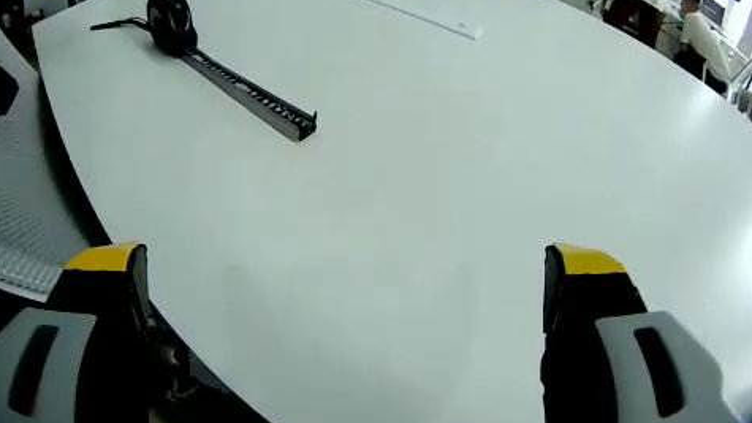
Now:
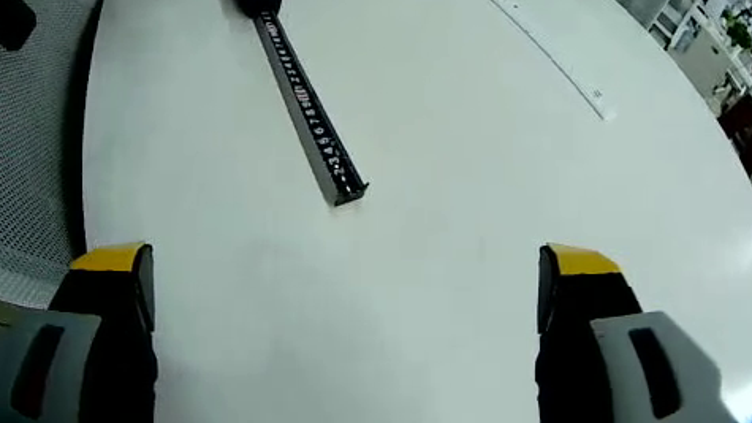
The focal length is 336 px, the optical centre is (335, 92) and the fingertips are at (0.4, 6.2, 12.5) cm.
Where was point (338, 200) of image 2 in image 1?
[300, 136]
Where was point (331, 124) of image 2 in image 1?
[272, 94]
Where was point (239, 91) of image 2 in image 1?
[192, 101]
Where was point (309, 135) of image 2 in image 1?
[260, 106]
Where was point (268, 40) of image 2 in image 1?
[199, 65]
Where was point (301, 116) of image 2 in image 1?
[248, 97]
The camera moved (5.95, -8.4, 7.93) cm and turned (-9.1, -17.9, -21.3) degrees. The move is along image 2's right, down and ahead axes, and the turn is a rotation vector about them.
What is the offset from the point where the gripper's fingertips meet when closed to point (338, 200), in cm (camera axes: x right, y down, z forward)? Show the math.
Same point in image 1: (300, 136)
Lens distortion: small
Corrected for the turn = (300, 136) rotated by (9.1, 17.9, 21.3) degrees = (400, 87)
Shift in y = 87 - 200 = -113 px
Pixels from centre = 87 - 92 = -5 px
Depth = (focal length * move down - pixels from centre * move ahead) / shift = (336 * (-8.4) - (-5) * 7.93) / (-113) = (-2822.4 - (-39.65)) / (-113) = -2782.75 / (-113) = 24.6 cm
Right of the camera: about 0.2 cm
Down from the camera: about 8.2 cm
Offset = (right, down, depth) - fingertips = (0.2, 8.2, 24.6) - (0.4, 6.2, 12.5) = (-0.2, 2.0, 12.1) cm
If I closed now, would that point be between the fingertips? no
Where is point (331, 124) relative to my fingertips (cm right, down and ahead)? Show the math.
Same point in image 1: (272, 94)
Lens distortion: small
Corrected for the turn = (272, 94) rotated by (9.1, 17.9, 21.3) degrees = (389, 37)
Shift in y = 37 - 124 = -87 px
Pixels from centre = 37 - 92 = -55 px
Depth = (focal length * move down - pixels from centre * move ahead) / shift = (336 * (-8.4) - (-55) * 7.93) / (-87) = (-2822.4 - (-436.15)) / (-87) = -2386.25 / (-87) = 27.4 cm
Right of the camera = (x - centre x) * depth / focal length = (331 - 335) * 27.4 / 336 = -0.3 cm
Down from the camera = (y - centre y) * depth / focal length = (124 - 92) * 27.4 / 336 = 2.6 cm
Offset = (right, down, depth) - fingertips = (-0.3, 2.6, 27.4) - (0.4, 6.2, 12.5) = (-0.7, -3.6, 14.9) cm
If I closed now, would that point be between the fingertips? no
